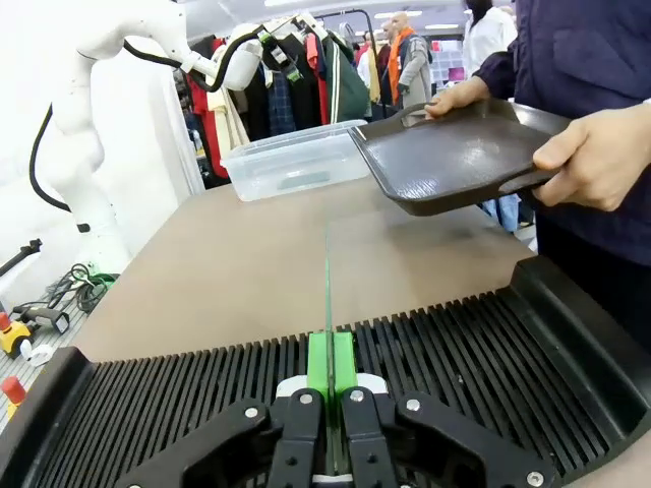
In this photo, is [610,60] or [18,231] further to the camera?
[18,231]

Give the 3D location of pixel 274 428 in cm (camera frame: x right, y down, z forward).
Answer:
(-1.5, 5.1, 9.7)

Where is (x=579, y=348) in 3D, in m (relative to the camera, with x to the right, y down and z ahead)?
(0.173, 0.066, 0.204)

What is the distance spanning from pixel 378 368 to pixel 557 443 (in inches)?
5.33

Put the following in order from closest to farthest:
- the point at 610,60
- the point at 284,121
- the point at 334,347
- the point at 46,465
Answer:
the point at 334,347 → the point at 46,465 → the point at 610,60 → the point at 284,121

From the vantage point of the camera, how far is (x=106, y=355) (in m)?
0.359

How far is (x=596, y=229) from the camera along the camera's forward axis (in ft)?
1.189

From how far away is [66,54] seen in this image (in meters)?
0.653

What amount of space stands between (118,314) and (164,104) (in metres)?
1.805

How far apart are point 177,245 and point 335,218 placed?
0.292m

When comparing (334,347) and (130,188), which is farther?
(130,188)

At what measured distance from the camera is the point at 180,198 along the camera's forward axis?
6.461 feet

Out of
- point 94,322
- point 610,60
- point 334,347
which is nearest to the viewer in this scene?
point 334,347

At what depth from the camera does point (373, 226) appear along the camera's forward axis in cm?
53.6

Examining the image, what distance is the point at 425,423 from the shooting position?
9.2 centimetres

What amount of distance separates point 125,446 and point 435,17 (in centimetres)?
791.9

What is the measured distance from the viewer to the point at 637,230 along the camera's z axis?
312mm

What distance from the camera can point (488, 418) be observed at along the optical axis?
193 mm

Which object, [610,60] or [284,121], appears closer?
[610,60]

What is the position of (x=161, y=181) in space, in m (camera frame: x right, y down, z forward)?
(-0.905, -0.386, 1.857)

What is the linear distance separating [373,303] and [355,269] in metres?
0.077

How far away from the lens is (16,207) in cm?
112.5

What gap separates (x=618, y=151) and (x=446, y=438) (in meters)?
0.294
